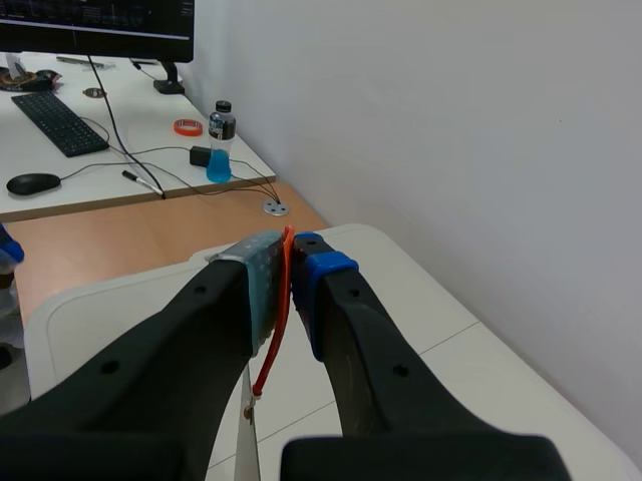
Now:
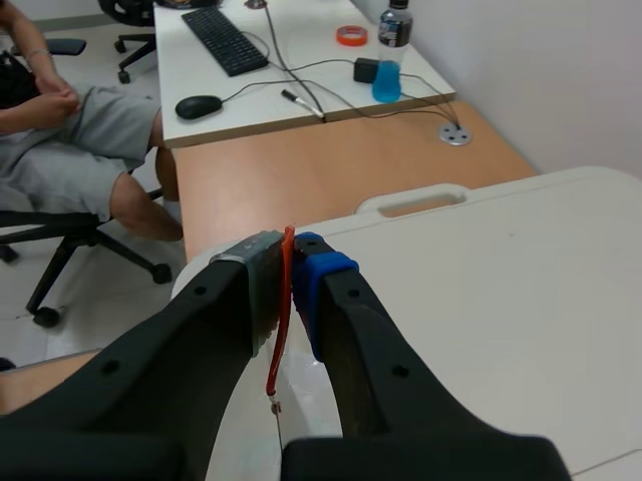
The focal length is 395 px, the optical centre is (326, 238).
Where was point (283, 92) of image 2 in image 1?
[124, 173]
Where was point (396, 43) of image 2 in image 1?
[223, 137]
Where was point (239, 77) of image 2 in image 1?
[78, 158]
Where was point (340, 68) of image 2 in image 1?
[177, 154]
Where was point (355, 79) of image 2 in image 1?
[191, 163]
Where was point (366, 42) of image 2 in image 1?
[201, 133]
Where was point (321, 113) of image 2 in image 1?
[161, 191]
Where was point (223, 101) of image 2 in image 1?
[61, 179]
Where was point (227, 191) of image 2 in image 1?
[67, 260]
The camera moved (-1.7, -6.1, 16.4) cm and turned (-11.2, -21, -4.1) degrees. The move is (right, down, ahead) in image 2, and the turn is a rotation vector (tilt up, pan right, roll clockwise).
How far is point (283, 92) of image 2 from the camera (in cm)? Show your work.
In image 1: (124, 173)
Lens distortion: small
With the camera's turn undone = (124, 173) rotated by (11.2, 21, 4.1) degrees = (286, 92)
Parallax in x = 286 - 283 = 3 px, too small to triangulate
Depth: about 92.6 cm
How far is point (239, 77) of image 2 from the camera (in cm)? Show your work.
In image 1: (78, 158)
Lens distortion: small
With the camera's turn undone = (78, 158) rotated by (11.2, 21, 4.1) degrees = (248, 79)
Parallax in x = 248 - 239 = 9 px, too small to triangulate
Depth: about 97.5 cm
